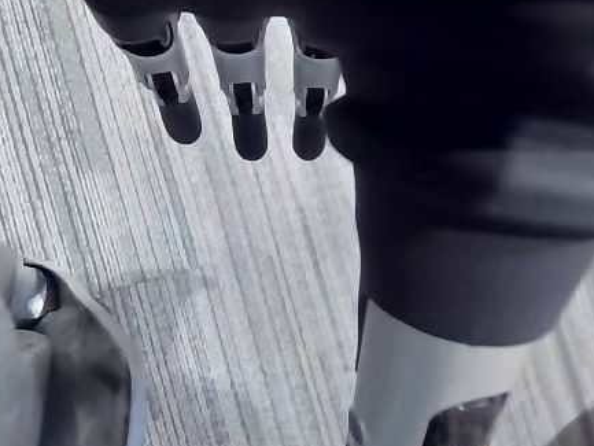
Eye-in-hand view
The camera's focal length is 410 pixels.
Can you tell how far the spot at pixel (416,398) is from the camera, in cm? Around 7.5 cm
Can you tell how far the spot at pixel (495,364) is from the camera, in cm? Around 7.0 cm
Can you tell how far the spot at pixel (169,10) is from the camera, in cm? Around 7.6 cm
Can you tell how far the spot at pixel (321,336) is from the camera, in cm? Around 47.5 cm
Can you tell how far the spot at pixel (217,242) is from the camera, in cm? Around 43.5 cm
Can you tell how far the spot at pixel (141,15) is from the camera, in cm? Around 7.9 cm
